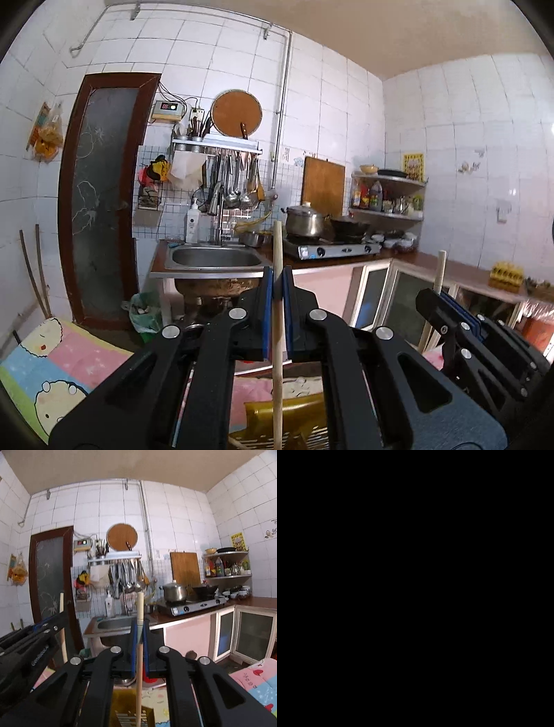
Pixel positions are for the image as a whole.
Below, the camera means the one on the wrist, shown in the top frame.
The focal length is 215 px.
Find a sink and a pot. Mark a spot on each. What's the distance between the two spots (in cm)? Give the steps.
Sink: at (215, 258), depth ≈ 105.4 cm
Pot: at (305, 221), depth ≈ 124.4 cm
Offset across the image ≈ 51.5 cm
Depth offset = 124.4 - 105.4 = 19.0 cm
Total distance = √(offset across the image² + depth offset²) = √(51.5² + 19.0²) = 54.9 cm
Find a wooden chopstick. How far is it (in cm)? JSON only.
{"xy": [278, 346], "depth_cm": 10.3}
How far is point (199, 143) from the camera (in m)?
1.193
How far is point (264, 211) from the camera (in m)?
1.488
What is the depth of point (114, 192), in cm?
107.9
